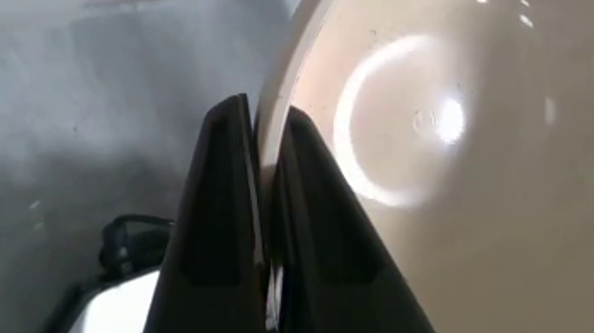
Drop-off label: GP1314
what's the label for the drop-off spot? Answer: GP1314
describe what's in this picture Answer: Dark gripper fingers straddle the rim of a large, shiny beige bowl, with a grey surface and a partly visible white object and something black on the left.
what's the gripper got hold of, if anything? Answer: The rim of a beige bowl
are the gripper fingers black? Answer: Yes, they're black
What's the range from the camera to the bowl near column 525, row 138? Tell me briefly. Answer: Maybe 17.9 centimetres.
